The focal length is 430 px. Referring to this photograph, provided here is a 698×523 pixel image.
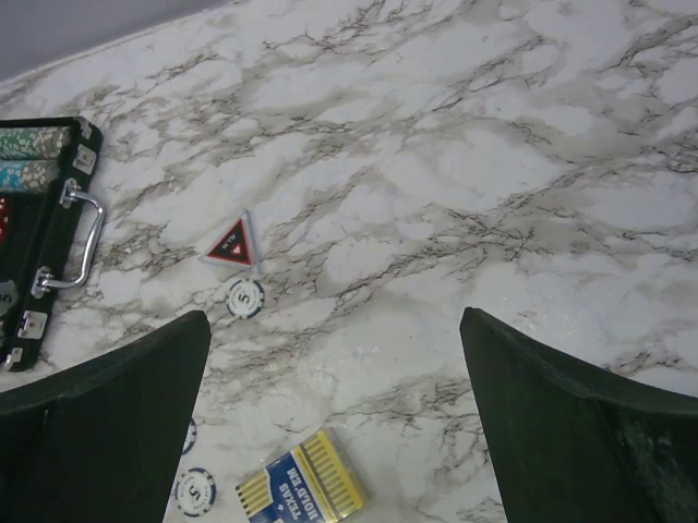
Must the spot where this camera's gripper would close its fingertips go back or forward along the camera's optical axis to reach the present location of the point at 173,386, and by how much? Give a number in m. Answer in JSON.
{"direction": "back", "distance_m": 0.031}

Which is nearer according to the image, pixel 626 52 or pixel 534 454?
pixel 534 454

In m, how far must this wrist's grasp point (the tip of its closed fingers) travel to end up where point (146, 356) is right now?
0.06

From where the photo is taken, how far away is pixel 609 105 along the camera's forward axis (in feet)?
1.24

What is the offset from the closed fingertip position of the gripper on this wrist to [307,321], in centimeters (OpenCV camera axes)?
(-3.6, 3.4, 24.9)

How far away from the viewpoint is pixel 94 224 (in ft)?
1.60

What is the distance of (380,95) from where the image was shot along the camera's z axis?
44.3 centimetres

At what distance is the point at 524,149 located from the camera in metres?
0.39

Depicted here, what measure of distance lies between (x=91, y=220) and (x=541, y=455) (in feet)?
1.79

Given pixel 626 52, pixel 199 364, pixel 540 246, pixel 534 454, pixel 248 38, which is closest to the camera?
pixel 534 454

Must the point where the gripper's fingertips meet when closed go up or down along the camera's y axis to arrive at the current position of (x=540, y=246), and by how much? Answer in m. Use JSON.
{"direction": "up", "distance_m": 0.034}

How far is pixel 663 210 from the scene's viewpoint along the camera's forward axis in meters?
0.34

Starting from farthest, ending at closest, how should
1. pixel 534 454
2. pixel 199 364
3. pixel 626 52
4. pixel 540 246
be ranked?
pixel 626 52
pixel 540 246
pixel 199 364
pixel 534 454

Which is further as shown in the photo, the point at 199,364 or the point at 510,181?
the point at 510,181

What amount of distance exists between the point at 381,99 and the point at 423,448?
0.34 metres

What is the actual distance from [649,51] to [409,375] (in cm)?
36.1

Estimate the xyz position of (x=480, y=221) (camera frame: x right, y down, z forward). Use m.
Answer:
(0.114, -0.037, 0.381)

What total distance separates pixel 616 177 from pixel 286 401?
1.136ft

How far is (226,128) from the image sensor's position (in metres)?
0.49

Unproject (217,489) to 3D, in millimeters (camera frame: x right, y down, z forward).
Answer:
(-120, 202, 378)

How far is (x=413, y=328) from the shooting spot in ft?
1.22

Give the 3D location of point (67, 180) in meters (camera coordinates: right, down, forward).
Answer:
(-0.324, -0.095, 0.481)

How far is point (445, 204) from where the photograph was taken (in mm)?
394

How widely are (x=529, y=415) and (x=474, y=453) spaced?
273mm

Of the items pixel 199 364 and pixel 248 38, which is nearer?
pixel 199 364

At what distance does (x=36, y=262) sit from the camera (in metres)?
0.46

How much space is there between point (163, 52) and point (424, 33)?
1.104ft
